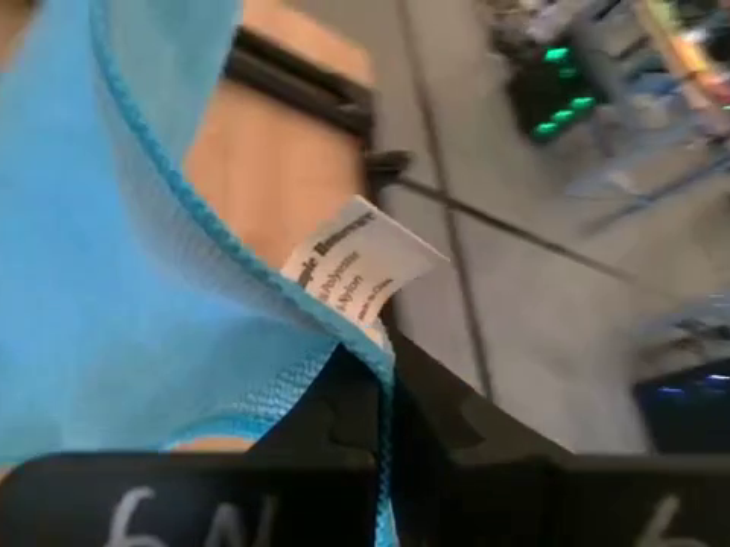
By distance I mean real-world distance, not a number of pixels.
Operator: What is the direct line distance between the spot at <493, 180> and the spot at <2, 338>?
Robot: 8.6 feet
Operator: What's the camera's distance to the spot at <505, 199>?
Robot: 8.7 feet
Operator: What distance separates the spot at <660, 108> from the camera?
Robot: 9.3 feet
Operator: Estimate depth: the spot at <533, 236>.
Robot: 8.7 feet
